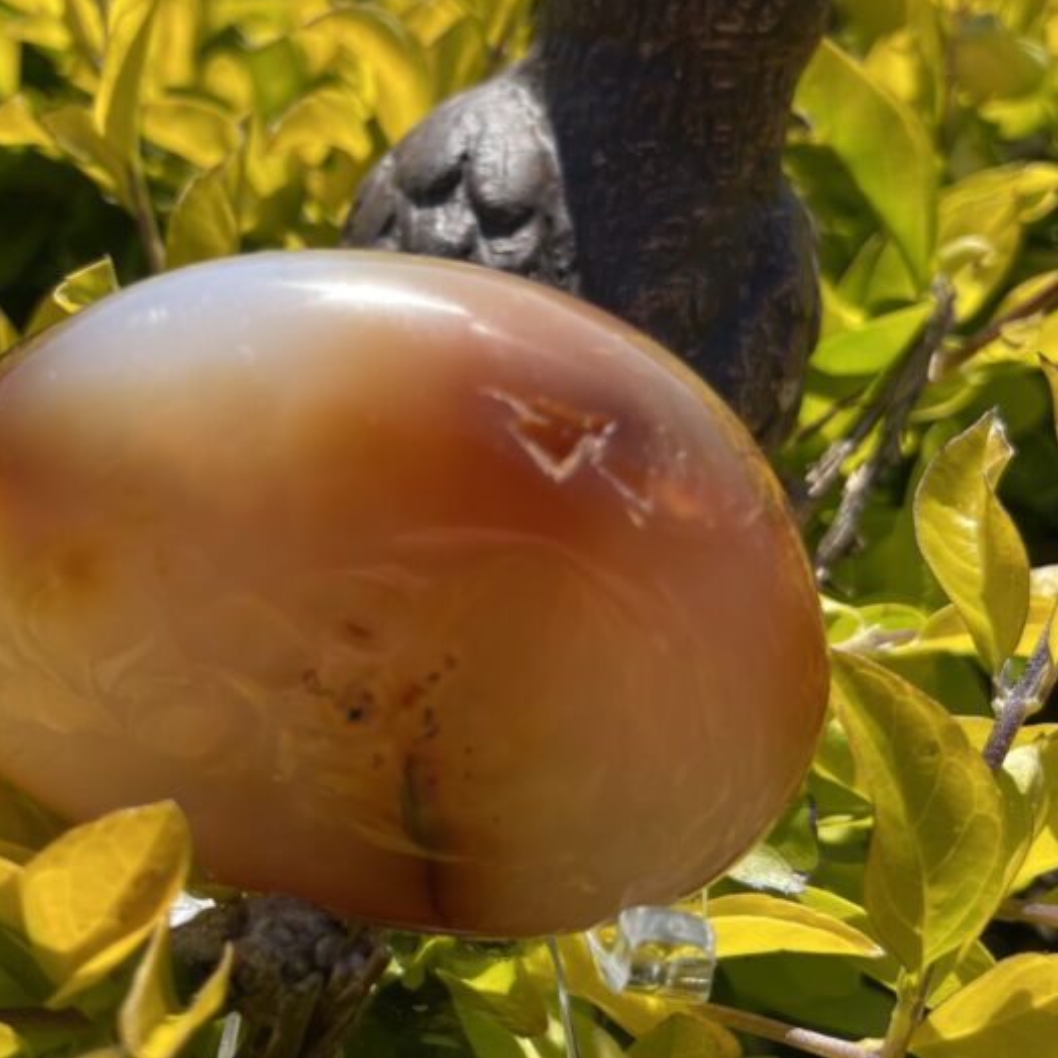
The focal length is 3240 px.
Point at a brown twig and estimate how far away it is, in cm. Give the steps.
Position in the image: (887, 433)
Endpoints: (818, 578), (951, 287)
Size in the image = sqrt((951 - 818)**2 + (578 - 287)**2) = 320 px
Actual size ~ 3.1 cm
Distance from the camera = focal length * actual size / size in the image = 3240 * 3.1 / 320 = 31.4 cm
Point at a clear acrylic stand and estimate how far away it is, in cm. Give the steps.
Position in the image: (489, 1024)
Endpoints: (219, 1054), (709, 990)
Size in the image = sqrt((709 - 219)**2 + (1054 - 990)**2) = 494 px
Actual size ~ 3.9 cm
Distance from the camera = focal length * actual size / size in the image = 3240 * 3.9 / 494 = 25.6 cm
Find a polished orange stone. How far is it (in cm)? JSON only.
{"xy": [376, 588], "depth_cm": 22.3}
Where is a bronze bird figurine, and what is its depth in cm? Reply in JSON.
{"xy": [655, 106], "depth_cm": 30.3}
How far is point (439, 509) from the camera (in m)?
0.222
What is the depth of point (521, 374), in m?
0.225
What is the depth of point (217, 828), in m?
0.235
